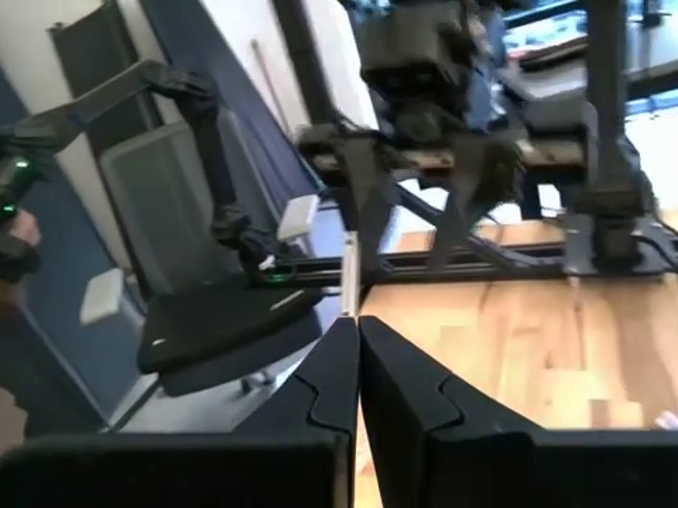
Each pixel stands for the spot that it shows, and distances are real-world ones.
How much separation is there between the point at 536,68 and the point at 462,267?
0.729 m

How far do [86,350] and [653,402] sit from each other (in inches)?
84.25

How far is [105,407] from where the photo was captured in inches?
79.45

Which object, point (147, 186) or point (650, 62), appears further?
point (147, 186)

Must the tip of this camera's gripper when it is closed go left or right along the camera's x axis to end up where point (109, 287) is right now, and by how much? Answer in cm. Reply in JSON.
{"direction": "left", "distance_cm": 68.5}

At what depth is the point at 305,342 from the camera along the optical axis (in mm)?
1349

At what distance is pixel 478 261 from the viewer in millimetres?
735

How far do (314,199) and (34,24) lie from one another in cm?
237.8

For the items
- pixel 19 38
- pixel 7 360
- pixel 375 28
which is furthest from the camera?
pixel 19 38

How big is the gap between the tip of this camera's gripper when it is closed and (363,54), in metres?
0.195

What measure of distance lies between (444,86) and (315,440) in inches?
10.18

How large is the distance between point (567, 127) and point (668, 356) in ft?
1.261

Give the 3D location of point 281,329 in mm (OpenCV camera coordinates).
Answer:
(-166, 218, 1319)

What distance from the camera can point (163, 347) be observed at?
1334 mm

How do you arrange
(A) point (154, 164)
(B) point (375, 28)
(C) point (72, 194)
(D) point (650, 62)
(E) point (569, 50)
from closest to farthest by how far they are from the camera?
(B) point (375, 28) < (D) point (650, 62) < (E) point (569, 50) < (A) point (154, 164) < (C) point (72, 194)

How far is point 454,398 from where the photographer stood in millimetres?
66

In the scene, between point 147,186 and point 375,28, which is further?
point 147,186

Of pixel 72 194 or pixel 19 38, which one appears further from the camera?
pixel 19 38

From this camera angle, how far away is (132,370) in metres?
2.215

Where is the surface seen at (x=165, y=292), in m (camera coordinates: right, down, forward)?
(-0.618, 0.139, 1.608)

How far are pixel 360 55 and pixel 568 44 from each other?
3.800 feet

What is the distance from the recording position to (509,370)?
0.545 m

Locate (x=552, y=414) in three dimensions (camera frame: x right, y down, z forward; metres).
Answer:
(0.218, 0.164, 0.475)

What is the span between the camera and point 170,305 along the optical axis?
156.0cm

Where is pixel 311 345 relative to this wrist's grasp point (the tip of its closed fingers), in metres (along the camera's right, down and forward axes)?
(-0.090, 0.255, 1.264)

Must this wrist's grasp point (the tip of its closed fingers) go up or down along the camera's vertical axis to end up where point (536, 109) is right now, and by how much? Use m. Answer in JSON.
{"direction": "up", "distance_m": 0.097}

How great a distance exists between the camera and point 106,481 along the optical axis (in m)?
0.034
